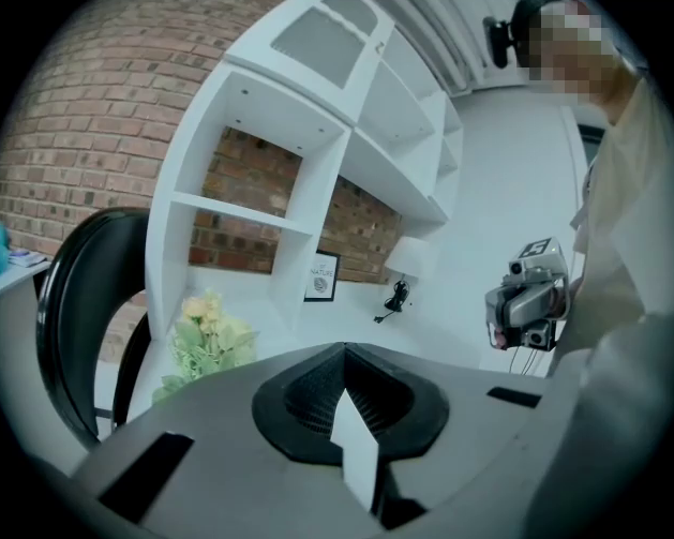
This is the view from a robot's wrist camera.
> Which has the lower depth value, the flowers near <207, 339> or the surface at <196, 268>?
The flowers near <207, 339>.
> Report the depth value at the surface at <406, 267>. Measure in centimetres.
About 67.9 centimetres.
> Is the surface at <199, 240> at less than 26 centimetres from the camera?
Nope.
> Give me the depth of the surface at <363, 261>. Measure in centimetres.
About 86.4 centimetres.
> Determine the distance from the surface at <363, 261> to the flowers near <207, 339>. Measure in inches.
About 30.3 inches.
